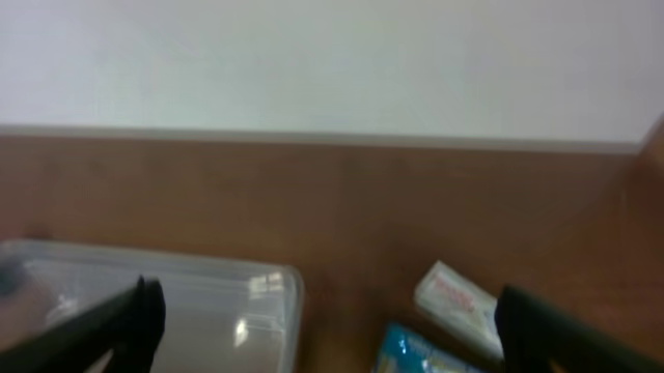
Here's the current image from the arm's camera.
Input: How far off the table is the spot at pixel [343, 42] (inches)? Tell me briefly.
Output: It's 7.3 inches up.
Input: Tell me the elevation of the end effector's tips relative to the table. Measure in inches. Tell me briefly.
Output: The tips are 11.1 inches up.
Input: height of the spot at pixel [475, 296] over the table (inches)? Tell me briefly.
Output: It's 1.3 inches up.
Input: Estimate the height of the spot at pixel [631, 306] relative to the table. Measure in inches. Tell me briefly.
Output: It's 0.0 inches up.
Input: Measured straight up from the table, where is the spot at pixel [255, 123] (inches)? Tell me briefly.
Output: It's 1.4 inches up.
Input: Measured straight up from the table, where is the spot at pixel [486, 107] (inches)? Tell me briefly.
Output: It's 3.0 inches up.
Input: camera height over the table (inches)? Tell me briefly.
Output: It's 14.6 inches up.
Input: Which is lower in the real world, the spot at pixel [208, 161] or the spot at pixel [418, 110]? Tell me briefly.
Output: The spot at pixel [208, 161] is lower.
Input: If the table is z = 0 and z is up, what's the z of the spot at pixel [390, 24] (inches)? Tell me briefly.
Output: It's 8.4 inches up.
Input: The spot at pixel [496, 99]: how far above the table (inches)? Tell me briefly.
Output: Its height is 3.7 inches.
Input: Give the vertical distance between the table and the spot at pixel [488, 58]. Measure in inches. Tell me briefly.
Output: It's 6.5 inches up.
